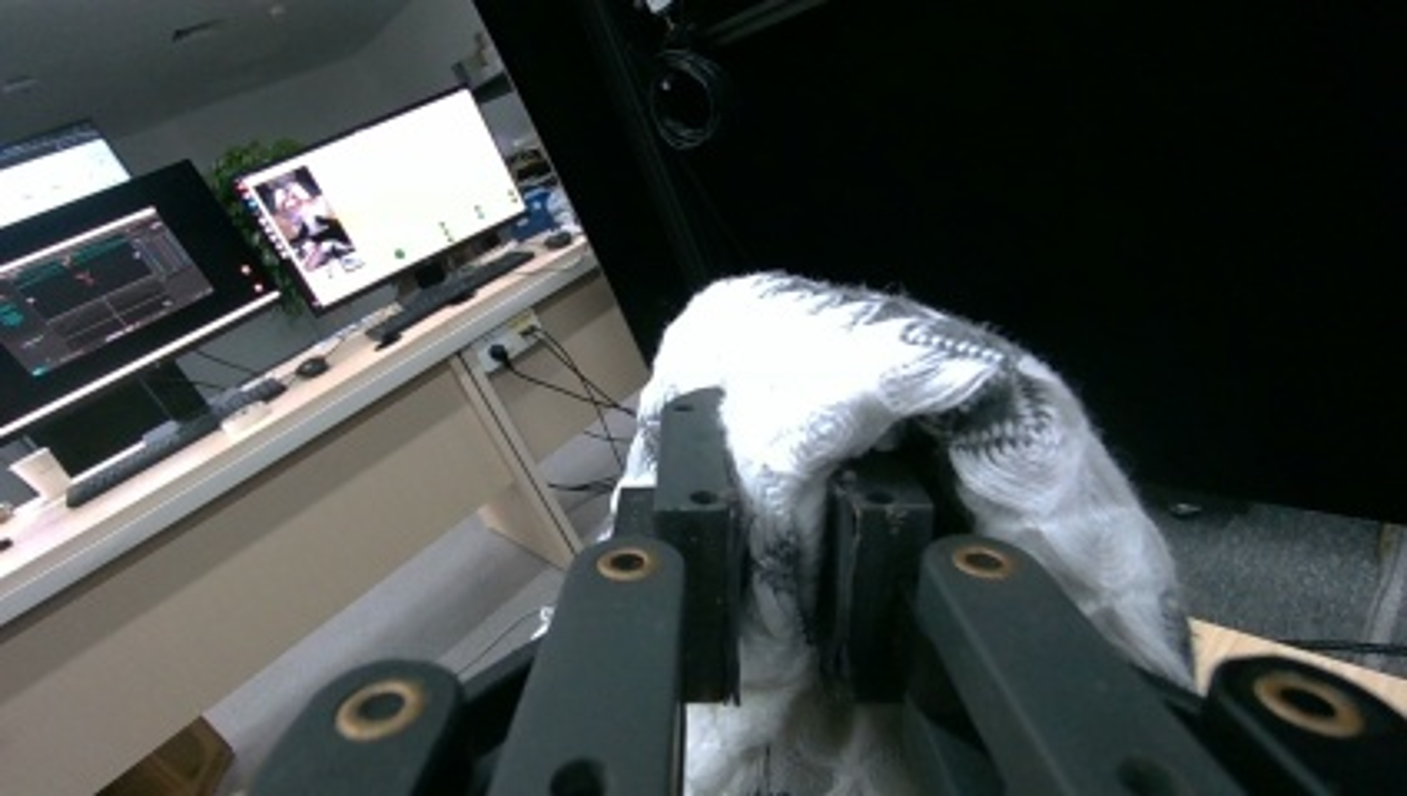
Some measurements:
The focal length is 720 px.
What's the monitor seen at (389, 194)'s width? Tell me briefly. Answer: Best guess: 35.4 cm.
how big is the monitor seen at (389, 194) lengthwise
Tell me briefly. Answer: Around 58.8 cm, longest side.
